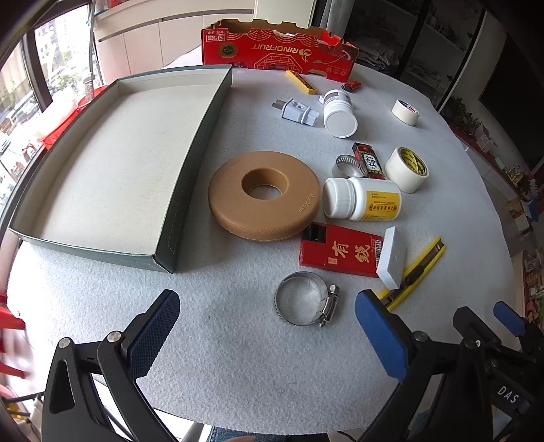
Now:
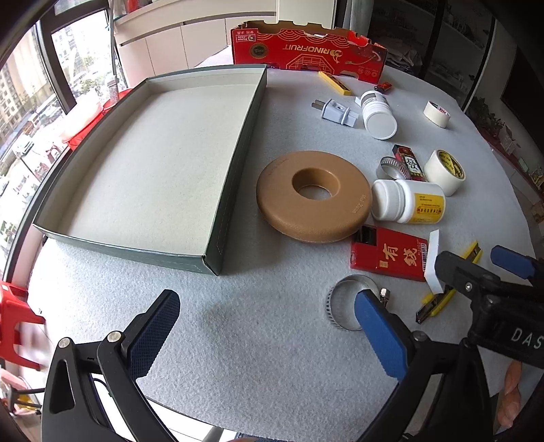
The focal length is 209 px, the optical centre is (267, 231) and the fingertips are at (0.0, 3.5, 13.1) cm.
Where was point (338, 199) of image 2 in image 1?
[285, 198]
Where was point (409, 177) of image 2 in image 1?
[366, 175]
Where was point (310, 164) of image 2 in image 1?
[261, 165]
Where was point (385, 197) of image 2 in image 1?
[335, 195]
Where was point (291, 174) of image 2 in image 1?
[242, 174]
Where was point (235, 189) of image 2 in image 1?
[189, 191]
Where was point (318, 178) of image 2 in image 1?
[269, 177]
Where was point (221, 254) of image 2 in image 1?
[174, 253]
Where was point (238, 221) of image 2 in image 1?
[191, 221]
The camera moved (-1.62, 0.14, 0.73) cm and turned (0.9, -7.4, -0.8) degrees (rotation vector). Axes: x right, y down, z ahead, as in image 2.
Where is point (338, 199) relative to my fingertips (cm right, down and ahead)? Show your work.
Same point in image 1: (285, 198)
Lens distortion: too large to triangulate
Depth by eye ≈ 13.3 cm
Right of the camera ≈ 4.8 cm
Down from the camera ≈ -2.2 cm
Offset = (right, down, depth) - fingertips = (4.8, -2.2, 13.3) - (0.0, 3.5, 13.1) = (4.8, -5.7, 0.2) cm
Is that point where the fingertips would close? no
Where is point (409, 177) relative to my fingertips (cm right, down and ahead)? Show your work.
Same point in image 1: (366, 175)
Lens distortion: too large to triangulate
Depth by eye ≈ 16.2 cm
Right of the camera ≈ 13.7 cm
Down from the camera ≈ -5.3 cm
Offset = (right, down, depth) - fingertips = (13.7, -5.3, 16.2) - (0.0, 3.5, 13.1) = (13.7, -8.8, 3.1) cm
Is that point where the fingertips would close? no
